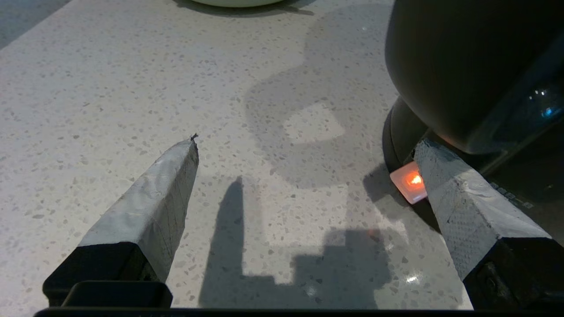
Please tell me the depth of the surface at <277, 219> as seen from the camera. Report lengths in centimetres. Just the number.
16.9
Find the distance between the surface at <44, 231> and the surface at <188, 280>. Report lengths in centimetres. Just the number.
9.1
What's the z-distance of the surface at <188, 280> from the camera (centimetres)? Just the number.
15.0
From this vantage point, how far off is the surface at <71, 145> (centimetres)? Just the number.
19.2
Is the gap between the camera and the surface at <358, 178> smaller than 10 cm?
no
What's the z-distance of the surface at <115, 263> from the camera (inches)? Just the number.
2.8
